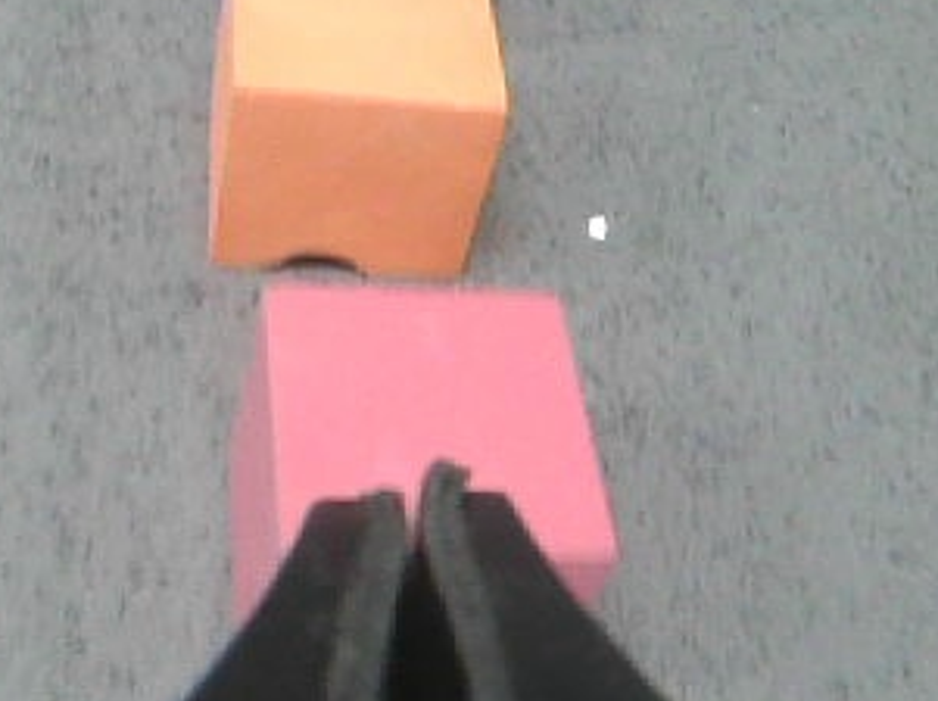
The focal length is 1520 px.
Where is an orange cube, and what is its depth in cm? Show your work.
Location: (359, 101)
Edge pixels: (217, 91), (506, 114)
Span in pixels = sqrt((506 - 217)^2 + (114 - 91)^2) = 290 px
True span ≈ 6.4 cm
Depth = focal length * true span / span in pixels = 1520 * 6.4 / 290 = 33.5 cm
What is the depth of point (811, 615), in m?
0.333
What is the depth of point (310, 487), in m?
0.262
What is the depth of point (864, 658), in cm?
32.8
